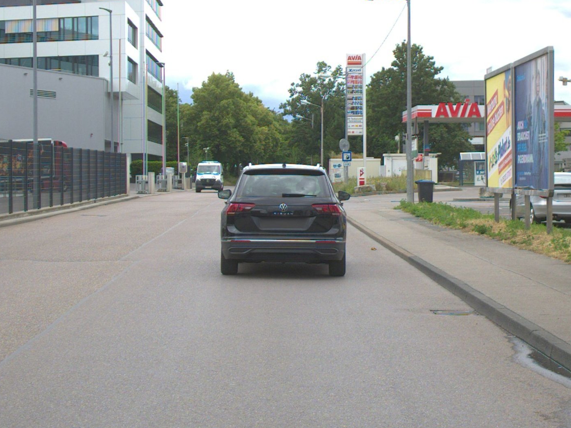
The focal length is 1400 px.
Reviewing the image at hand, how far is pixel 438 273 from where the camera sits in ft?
68.0

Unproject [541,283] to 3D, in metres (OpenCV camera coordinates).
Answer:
(3.22, 0.87, 17.58)

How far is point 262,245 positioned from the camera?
1869 centimetres

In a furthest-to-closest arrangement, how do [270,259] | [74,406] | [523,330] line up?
[270,259], [523,330], [74,406]

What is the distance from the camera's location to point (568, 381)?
34.1ft

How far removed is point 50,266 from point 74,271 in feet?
4.20

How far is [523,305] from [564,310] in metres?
0.76

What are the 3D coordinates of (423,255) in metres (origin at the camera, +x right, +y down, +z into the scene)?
(2.34, 0.69, 23.69)

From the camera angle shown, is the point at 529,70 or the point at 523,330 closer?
the point at 523,330

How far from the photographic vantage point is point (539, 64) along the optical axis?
92.2 feet

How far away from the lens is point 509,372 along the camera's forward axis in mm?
10894

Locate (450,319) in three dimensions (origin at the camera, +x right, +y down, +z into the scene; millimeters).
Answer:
(1750, 1112, 14859)

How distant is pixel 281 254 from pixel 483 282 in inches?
111

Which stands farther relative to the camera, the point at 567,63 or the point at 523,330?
the point at 567,63

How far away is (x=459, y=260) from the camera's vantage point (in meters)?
22.2

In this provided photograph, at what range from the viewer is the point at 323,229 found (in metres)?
19.1

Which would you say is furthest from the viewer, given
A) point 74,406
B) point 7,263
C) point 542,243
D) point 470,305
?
point 542,243

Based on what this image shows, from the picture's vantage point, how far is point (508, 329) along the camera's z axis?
13866 mm

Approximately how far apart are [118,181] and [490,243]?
38034 mm

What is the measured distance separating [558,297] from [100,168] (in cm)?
4217

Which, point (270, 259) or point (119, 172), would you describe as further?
point (119, 172)

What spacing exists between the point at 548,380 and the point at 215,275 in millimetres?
10063

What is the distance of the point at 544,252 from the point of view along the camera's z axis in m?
23.5
